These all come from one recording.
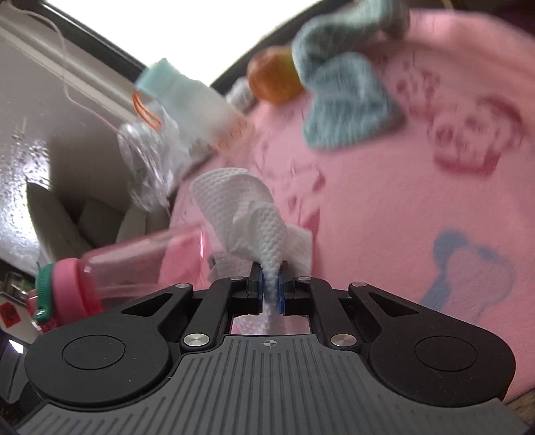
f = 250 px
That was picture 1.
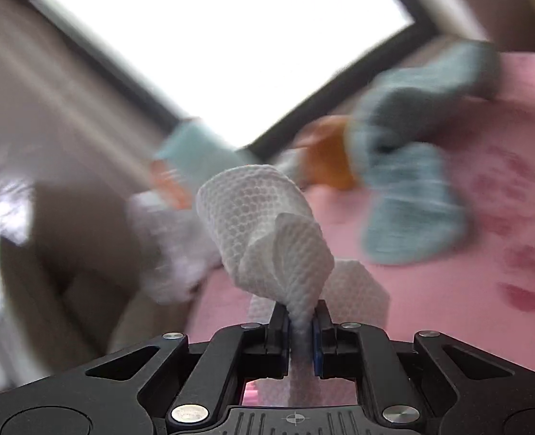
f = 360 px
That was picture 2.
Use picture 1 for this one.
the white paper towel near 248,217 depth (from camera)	123 mm
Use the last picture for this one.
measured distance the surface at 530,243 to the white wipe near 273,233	158 mm
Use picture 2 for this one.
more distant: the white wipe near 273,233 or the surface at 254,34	The surface at 254,34
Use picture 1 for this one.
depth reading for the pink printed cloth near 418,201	140 mm
